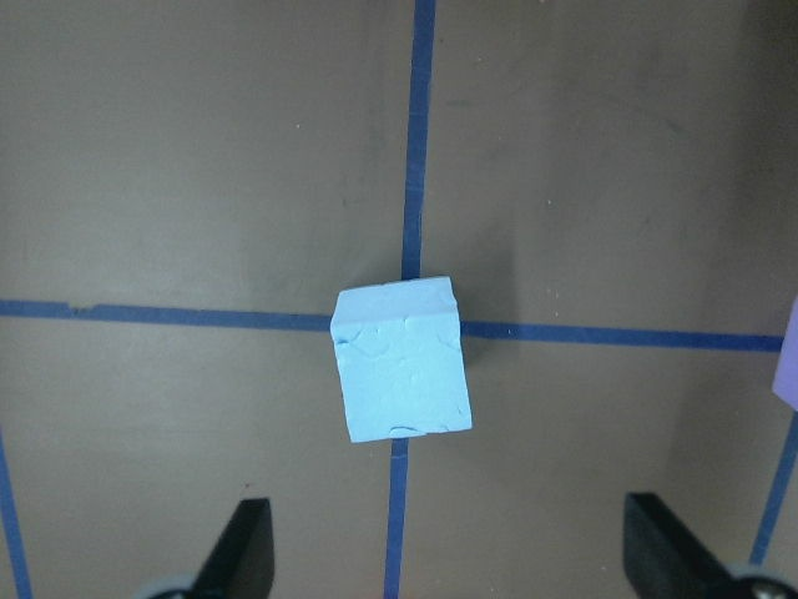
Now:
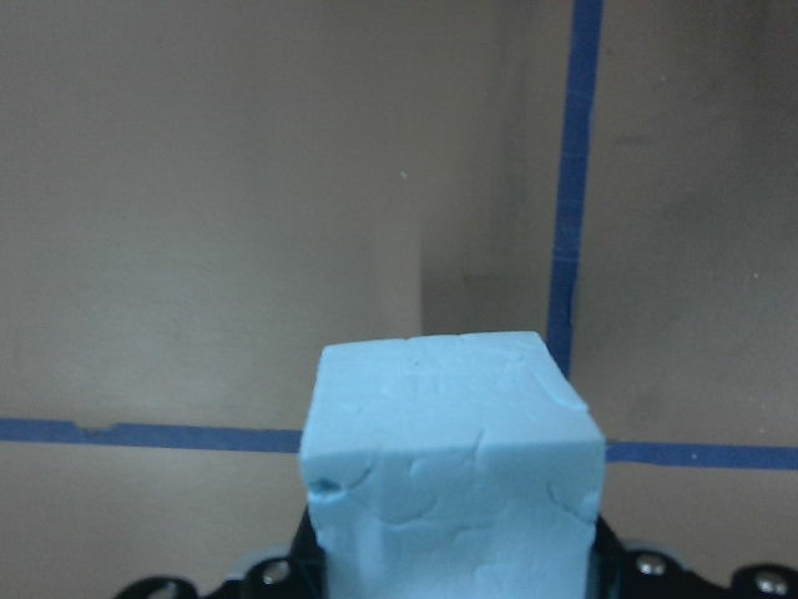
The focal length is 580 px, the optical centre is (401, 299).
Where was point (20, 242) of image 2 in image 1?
[22, 170]
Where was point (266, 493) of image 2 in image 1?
[207, 355]
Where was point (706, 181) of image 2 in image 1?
[511, 134]
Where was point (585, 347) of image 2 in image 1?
[431, 252]
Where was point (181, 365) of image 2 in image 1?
[143, 261]
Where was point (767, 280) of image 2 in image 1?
[557, 205]
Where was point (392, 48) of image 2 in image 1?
[285, 33]
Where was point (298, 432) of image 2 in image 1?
[229, 311]
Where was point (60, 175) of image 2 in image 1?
[49, 121]
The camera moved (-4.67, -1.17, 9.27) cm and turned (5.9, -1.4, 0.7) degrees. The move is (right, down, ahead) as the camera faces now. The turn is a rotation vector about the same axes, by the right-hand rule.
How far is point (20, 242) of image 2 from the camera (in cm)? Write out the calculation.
In image 1: (22, 170)
Lens distortion: small
Without the rotation = (22, 170) rotated by (-5.9, 1.4, -0.7) degrees = (47, 237)
Shift in x = 47 - 20 = 27 px
Pixels from centre = 47 - 401 = -354 px
Depth = (focal length · move right - pixels from centre · move ahead) / shift = (580 · (-4.67) - (-354) · 9.27) / 27 = (-2708.6 - (-3281.58)) / 27 = 572.98 / 27 = 21.2 cm
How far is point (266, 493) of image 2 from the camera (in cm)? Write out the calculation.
In image 1: (207, 355)
Lens distortion: small
Without the rotation = (207, 355) rotated by (-5.9, 1.4, -0.7) degrees = (221, 418)
Shift in y = 418 - 493 = -75 px
Pixels from centre = 418 - 299 = 119 px
Depth = (focal length · move down - pixels from centre · move ahead) / shift = (580 · (-1.17) - 119 · 9.27) / (-75) = (-678.6 - 1103.13) / (-75) = -1781.73 / (-75) = 23.8 cm
